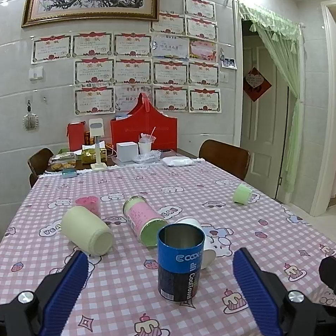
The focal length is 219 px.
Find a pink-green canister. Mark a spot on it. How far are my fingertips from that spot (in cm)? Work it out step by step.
Where the fingertips would meet: at (159, 251), depth: about 13.1 cm
Pink-green canister: at (145, 218), depth: about 43.9 cm
Ahead = object depth - fingertip depth = 43.9 - 13.1 = 30.8 cm
Right of the fingertips: about -2.8 cm
Down from the fingertips: about 1.4 cm
Distance = sqrt(ahead^2 + right^2 + down^2) = sqrt(30.8^2 + (-2.8)^2 + 1.4^2) = 31.0 cm
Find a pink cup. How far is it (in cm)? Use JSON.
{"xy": [88, 204], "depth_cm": 49.7}
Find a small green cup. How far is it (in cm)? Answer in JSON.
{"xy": [241, 193], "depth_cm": 61.9}
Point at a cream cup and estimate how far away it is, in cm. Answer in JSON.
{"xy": [87, 229], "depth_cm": 39.9}
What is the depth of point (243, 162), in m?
1.02
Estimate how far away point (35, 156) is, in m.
0.99
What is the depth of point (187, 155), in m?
1.26
